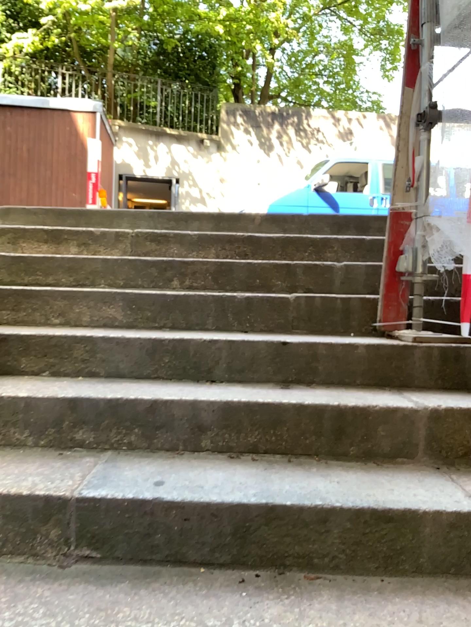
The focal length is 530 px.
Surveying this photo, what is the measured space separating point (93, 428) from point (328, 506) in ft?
2.53

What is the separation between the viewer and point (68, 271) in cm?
258

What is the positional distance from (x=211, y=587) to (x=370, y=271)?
1751mm

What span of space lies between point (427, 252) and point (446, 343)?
1.16 feet

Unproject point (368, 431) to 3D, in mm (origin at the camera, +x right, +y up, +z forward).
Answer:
(411, -374, 1644)

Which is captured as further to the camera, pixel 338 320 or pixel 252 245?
pixel 252 245

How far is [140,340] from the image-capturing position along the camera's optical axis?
6.53 feet

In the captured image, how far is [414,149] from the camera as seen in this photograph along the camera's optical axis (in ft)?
6.90

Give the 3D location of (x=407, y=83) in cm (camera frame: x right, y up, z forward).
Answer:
(68, 92, 211)

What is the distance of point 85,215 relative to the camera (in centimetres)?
292

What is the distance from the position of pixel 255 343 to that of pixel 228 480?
2.19 feet

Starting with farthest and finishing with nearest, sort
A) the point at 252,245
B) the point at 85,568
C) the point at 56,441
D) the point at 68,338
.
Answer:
the point at 252,245
the point at 68,338
the point at 56,441
the point at 85,568

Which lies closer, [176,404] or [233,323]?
[176,404]

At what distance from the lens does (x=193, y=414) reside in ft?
5.41

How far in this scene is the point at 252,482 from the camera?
1.42 metres

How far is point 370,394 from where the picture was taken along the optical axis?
179cm

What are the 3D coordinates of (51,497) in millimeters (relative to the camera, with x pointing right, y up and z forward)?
(-463, -465, 1317)

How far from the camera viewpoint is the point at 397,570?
1.30 meters

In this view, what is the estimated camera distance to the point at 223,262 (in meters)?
2.65

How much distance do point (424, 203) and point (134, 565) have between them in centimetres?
163

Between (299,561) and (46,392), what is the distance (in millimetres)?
940

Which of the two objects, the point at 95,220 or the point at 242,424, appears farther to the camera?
the point at 95,220

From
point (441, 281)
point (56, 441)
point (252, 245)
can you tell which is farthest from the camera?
point (252, 245)
